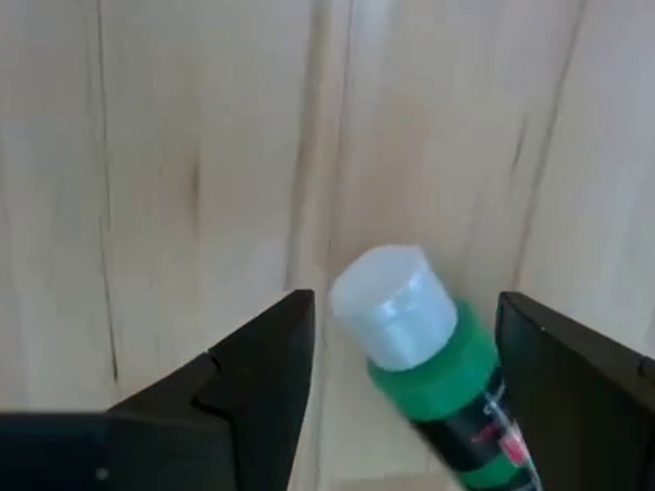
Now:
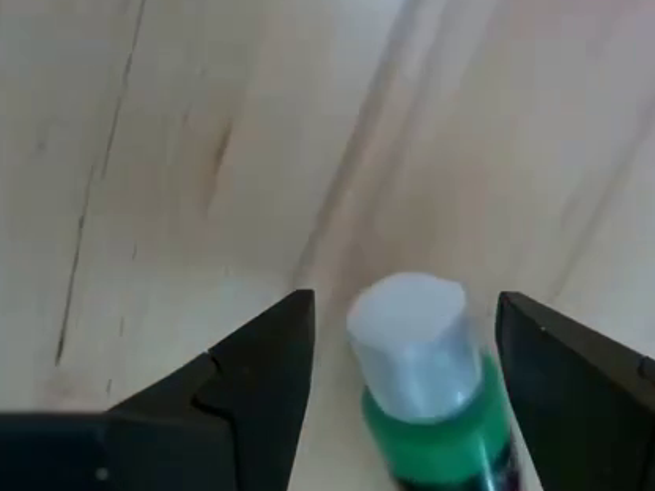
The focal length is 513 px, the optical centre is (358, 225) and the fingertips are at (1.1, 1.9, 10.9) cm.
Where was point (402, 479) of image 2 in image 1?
[415, 420]
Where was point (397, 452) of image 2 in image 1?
[405, 398]
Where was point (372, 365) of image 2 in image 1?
[365, 334]
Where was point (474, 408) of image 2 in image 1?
[457, 337]
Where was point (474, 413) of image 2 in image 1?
[458, 341]
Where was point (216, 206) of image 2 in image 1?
[205, 232]
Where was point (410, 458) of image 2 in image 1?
[416, 400]
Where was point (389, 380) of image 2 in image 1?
[381, 340]
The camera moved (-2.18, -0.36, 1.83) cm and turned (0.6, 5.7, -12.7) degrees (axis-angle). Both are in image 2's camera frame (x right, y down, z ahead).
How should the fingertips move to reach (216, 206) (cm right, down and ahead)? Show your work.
Match in image 1: (205, 232)
Lens distortion: small
With the camera's turn undone = (205, 232) rotated by (-0.6, -5.7, 12.7) degrees = (150, 197)
Parallax in x = 150 - 216 = -66 px
Pixels from centre = 150 - 358 = -208 px
Depth = (focal length · move right - pixels from centre · move ahead) / parallax = (513 · (-2.18) - (-208) · 1.83) / (-66) = (-1118.34 - (-380.64)) / (-66) = -737.7 / (-66) = 11.2 cm
Right of the camera = (x - centre x) · depth / focal length = (216 - 358) · 11.2 / 513 = -3.1 cm
Down from the camera = (y - centre y) · depth / focal length = (206 - 225) · 11.2 / 513 = -0.4 cm
Offset = (right, down, depth) - fingertips = (-3.1, -0.4, 11.2) - (1.1, 1.9, 10.9) = (-4.2, -2.3, 0.3) cm
Would closing now pinch that exact spot? no
